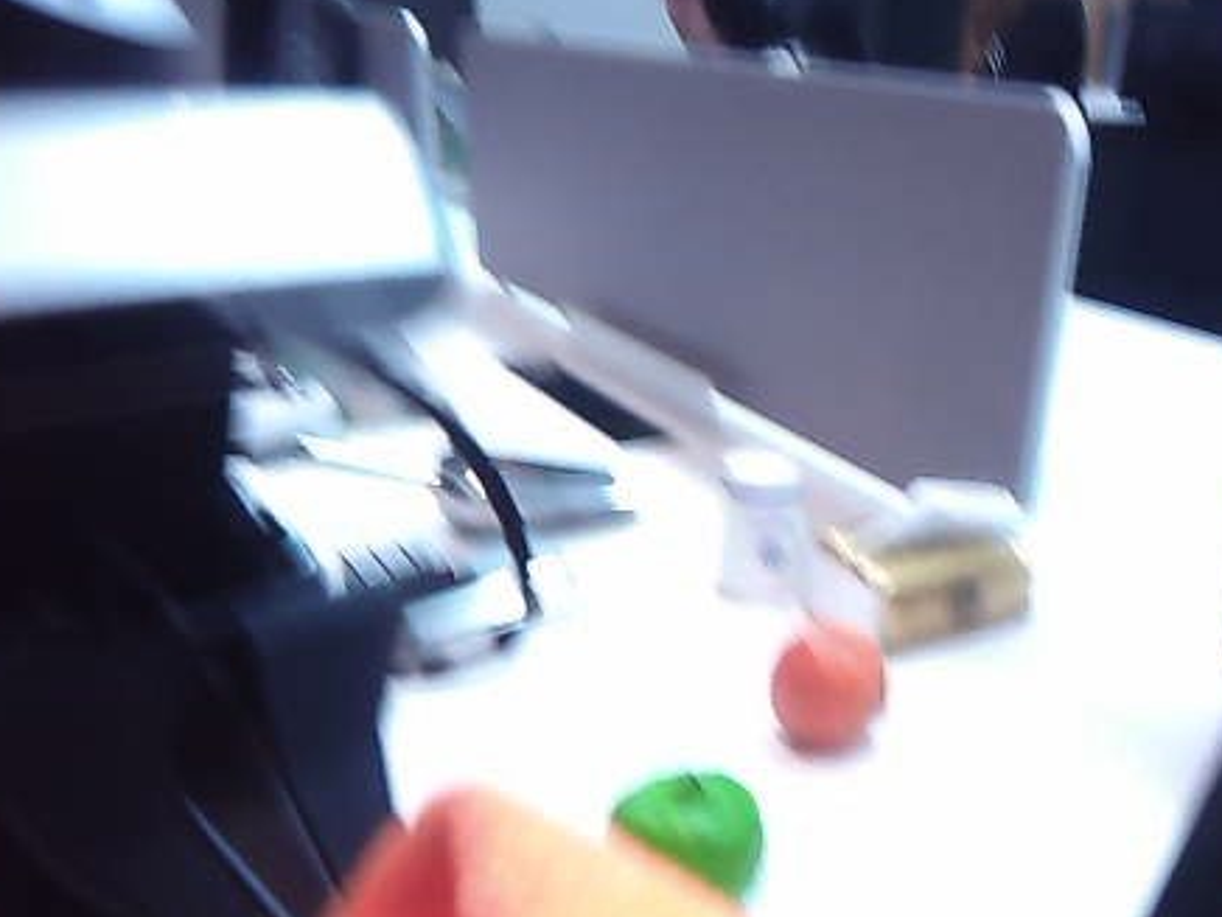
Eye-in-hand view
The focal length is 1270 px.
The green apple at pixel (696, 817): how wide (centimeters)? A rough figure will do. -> 6 cm
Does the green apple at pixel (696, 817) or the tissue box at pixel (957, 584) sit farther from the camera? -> the tissue box
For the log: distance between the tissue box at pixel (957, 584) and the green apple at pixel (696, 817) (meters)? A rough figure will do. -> 0.34 m
